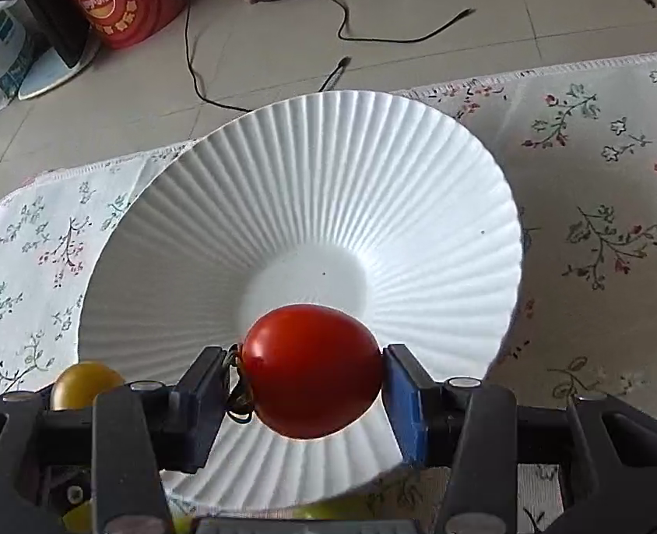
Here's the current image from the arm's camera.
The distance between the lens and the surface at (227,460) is 0.213 metres.
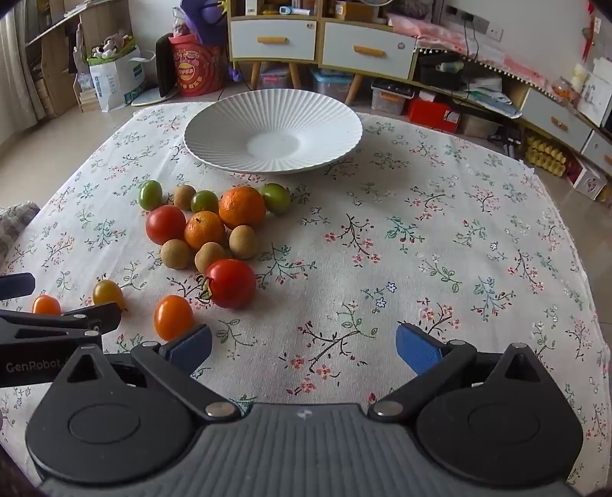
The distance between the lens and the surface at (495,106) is 0.850 metres.
